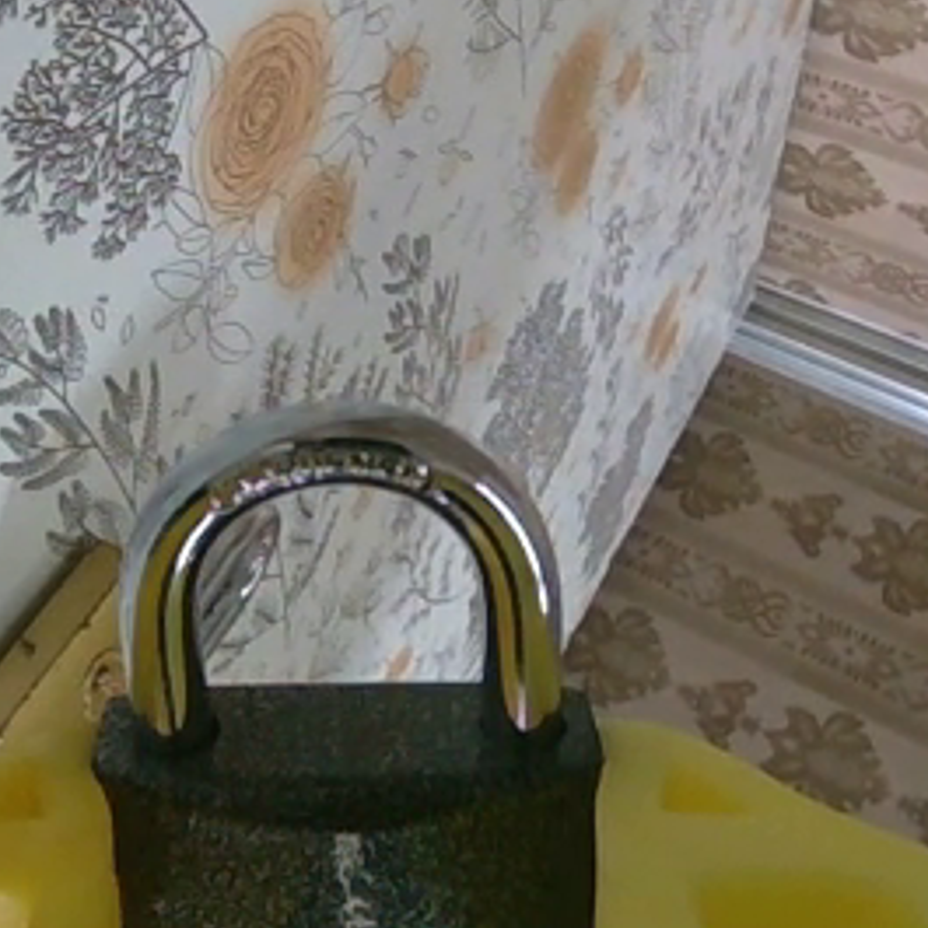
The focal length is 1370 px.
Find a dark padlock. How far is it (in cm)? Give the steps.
Location: (355, 866)
Endpoints: (96, 768), (600, 768)
Size in pixels = 600 - 96 = 504 px
Real size ≈ 3.1 cm
Distance = focal length · real size / size in pixels = 1370 · 3.1 / 504 = 8.4 cm
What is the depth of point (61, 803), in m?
0.081
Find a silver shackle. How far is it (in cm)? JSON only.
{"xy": [365, 446], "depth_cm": 8.6}
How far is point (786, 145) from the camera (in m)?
0.820
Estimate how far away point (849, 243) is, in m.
0.861
